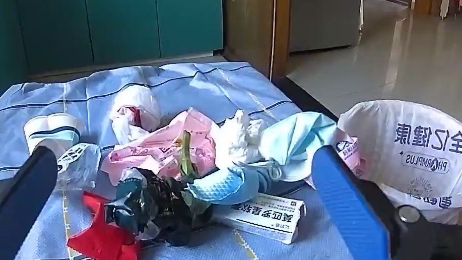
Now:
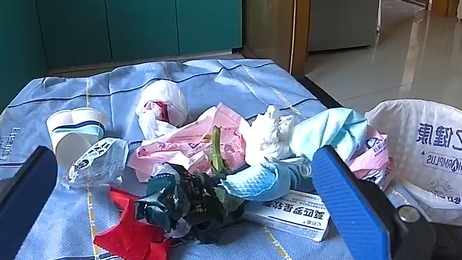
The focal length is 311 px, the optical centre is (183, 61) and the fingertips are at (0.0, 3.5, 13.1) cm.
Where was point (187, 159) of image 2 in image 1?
[157, 164]
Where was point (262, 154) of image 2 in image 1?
[230, 159]
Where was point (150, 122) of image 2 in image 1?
[123, 127]
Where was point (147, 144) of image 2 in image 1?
[120, 149]
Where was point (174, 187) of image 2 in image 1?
[140, 191]
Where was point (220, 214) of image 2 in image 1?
[188, 217]
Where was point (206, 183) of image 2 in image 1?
[174, 187]
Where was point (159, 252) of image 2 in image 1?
[130, 254]
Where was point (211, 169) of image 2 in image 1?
[180, 173]
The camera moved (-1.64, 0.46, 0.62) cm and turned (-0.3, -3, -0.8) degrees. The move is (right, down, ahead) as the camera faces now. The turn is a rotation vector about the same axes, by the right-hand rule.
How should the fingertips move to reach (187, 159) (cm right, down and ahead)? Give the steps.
Match in image 1: (157, 164)
Lens distortion: too large to triangulate
Depth by eye ≈ 30.3 cm
Right of the camera ≈ 0.4 cm
Down from the camera ≈ 10.0 cm
From the fingertips = (right, down, depth) - fingertips = (0.4, 10.0, 30.3) - (0.0, 3.5, 13.1) = (0.4, 6.5, 17.2) cm
If I closed now, would that point be between the fingertips? no
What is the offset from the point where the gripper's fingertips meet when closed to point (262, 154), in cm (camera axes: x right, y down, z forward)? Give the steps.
Match in image 1: (230, 159)
Lens distortion: too large to triangulate
Depth by eye ≈ 29.3 cm
Right of the camera ≈ 7.9 cm
Down from the camera ≈ 9.3 cm
From the fingertips = (right, down, depth) - fingertips = (7.9, 9.3, 29.3) - (0.0, 3.5, 13.1) = (7.9, 5.8, 16.2) cm
If I closed now, would that point be between the fingertips? no
